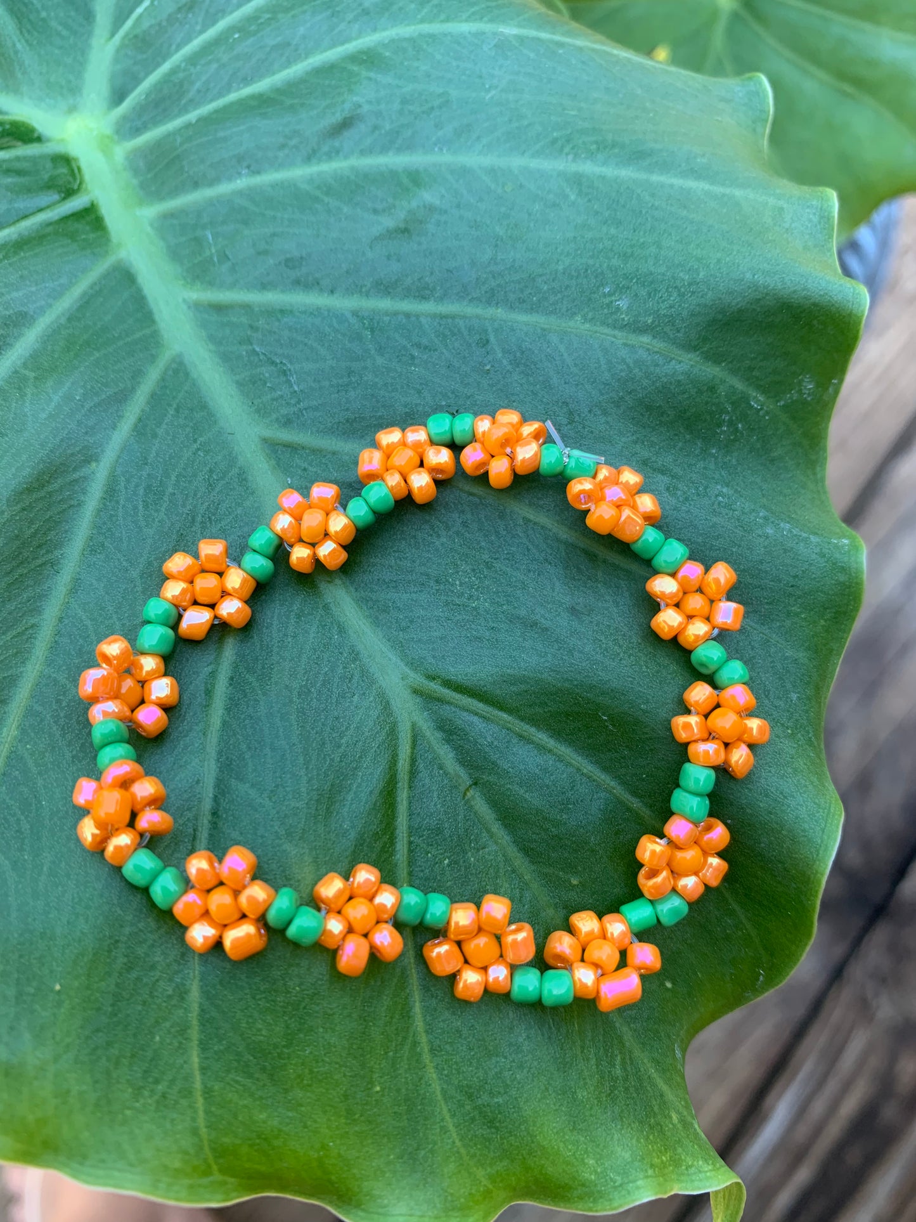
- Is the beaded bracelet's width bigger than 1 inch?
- yes
